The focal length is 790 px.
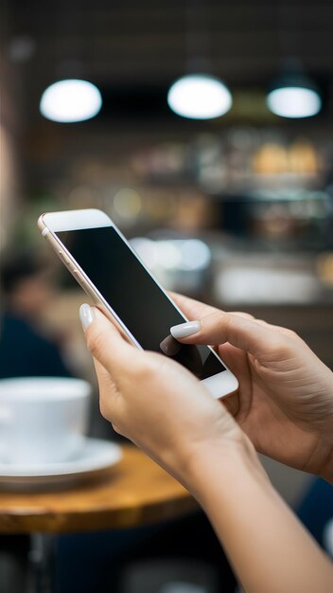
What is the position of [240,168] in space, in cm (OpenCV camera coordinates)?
(57, -98, 604)

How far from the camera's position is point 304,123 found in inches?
237

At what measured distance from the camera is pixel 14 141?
226 inches

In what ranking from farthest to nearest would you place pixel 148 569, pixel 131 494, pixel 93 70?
pixel 93 70 > pixel 148 569 > pixel 131 494

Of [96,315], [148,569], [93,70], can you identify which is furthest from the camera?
[93,70]

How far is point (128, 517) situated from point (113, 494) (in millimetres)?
65

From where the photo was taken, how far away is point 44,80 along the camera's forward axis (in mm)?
6055

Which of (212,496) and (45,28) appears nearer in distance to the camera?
(212,496)

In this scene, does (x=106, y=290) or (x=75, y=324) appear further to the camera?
(x=75, y=324)

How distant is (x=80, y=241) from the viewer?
3.05 feet

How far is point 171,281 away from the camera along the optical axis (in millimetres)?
5355

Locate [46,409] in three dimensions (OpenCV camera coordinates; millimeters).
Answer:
(-169, 159, 1114)

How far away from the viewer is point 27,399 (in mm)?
1104

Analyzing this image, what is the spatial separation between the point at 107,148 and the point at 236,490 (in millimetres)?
5700

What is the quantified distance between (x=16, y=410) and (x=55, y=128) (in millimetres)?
5252

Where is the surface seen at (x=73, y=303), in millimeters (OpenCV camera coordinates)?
(-520, 40, 4406)

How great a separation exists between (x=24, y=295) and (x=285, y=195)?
11.0ft

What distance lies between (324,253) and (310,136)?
3.19 ft

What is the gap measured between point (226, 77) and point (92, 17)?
1098 mm

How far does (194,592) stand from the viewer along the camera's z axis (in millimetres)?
2316

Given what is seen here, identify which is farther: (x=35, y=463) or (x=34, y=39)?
(x=34, y=39)

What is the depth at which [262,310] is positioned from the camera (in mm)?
5086

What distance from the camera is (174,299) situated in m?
1.00
